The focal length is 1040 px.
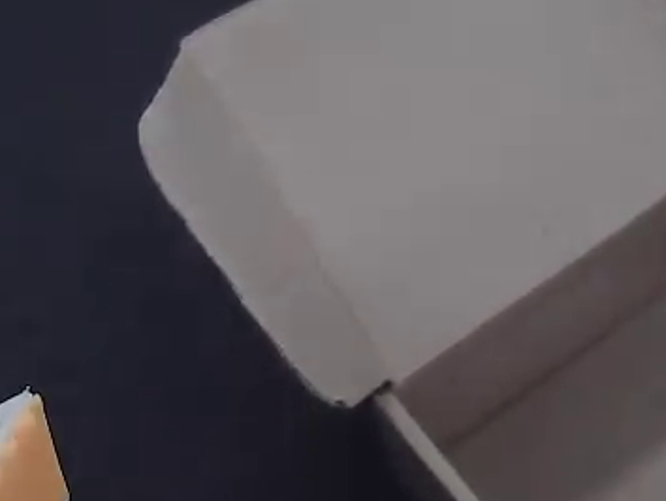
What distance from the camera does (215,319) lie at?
0.441 m

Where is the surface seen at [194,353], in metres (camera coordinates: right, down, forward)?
(-0.059, 0.043, 0.434)

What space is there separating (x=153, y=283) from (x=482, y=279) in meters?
0.181

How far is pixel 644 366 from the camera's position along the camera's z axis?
1.331ft

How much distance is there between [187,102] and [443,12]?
3.99 inches

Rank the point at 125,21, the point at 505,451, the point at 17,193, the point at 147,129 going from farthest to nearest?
the point at 125,21 → the point at 17,193 → the point at 505,451 → the point at 147,129

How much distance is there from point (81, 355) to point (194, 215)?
0.223m

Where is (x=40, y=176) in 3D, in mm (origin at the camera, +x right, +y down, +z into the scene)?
(-146, -36, 491)

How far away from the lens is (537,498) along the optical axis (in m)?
0.383

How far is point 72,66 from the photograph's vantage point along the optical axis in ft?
1.723

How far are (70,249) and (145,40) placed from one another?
127 mm

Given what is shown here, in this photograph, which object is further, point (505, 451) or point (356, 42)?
point (505, 451)

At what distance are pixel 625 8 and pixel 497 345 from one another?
4.99 inches

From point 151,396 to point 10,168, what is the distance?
0.496ft

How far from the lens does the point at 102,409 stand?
0.425m

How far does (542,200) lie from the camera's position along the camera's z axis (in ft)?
1.090

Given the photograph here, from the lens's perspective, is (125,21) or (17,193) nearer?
(17,193)

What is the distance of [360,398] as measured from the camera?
26.3 centimetres

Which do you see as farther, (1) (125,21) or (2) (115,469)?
(1) (125,21)

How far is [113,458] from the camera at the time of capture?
0.413 metres

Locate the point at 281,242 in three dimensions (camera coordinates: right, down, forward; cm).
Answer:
(-1.4, -0.2, 29.0)

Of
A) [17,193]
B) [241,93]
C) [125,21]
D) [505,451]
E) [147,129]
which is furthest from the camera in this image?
[125,21]

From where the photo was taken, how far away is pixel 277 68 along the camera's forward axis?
32.5 cm
